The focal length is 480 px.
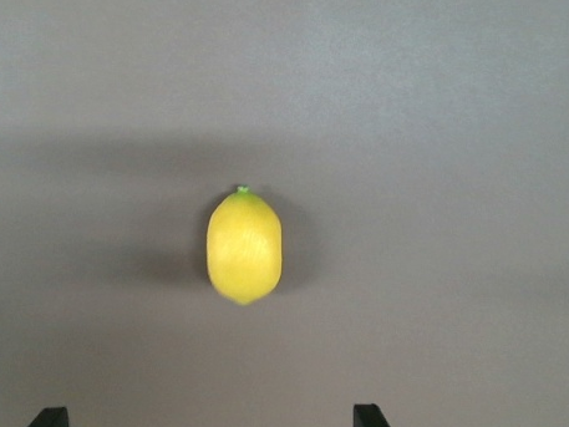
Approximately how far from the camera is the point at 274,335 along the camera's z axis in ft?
1.418

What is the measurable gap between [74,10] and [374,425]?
37.7 centimetres

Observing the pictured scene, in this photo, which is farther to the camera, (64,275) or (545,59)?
(64,275)

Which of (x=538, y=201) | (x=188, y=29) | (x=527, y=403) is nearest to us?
(x=188, y=29)

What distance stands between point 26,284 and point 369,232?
310mm

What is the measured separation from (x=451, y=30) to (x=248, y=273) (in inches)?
9.43

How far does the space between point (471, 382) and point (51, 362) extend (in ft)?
1.284

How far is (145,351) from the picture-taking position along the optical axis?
0.435 meters

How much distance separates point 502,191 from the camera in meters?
0.407

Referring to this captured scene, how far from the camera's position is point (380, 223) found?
41.2cm

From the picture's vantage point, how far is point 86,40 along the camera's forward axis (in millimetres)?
377

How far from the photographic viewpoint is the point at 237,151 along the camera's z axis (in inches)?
15.67

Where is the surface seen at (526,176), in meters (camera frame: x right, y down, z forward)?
(0.193, -0.030, 0.405)

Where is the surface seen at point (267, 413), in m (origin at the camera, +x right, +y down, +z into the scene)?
(-0.017, 0.191, 0.449)

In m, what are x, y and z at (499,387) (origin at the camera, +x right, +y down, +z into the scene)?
(0.195, 0.158, 0.444)

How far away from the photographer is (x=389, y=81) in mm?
388

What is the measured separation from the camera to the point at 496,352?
0.437 meters

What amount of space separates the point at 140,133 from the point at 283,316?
7.90 inches

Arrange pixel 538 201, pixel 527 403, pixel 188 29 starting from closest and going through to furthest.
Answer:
pixel 188 29 → pixel 538 201 → pixel 527 403

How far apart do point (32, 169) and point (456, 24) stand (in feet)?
1.183

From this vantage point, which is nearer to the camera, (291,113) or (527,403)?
(291,113)

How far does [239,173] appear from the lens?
40.2 centimetres

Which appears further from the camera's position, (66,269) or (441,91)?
(66,269)
